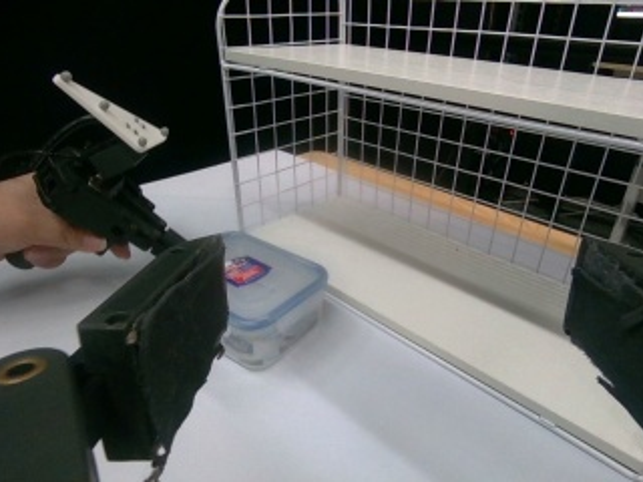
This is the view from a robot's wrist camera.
the surface at x=388, y=288 distance from lens (cm): 39.1
the surface at x=242, y=292 observed depth (cm): 32.7
sensor-to-surface at x=467, y=260 distance (cm): 43.2
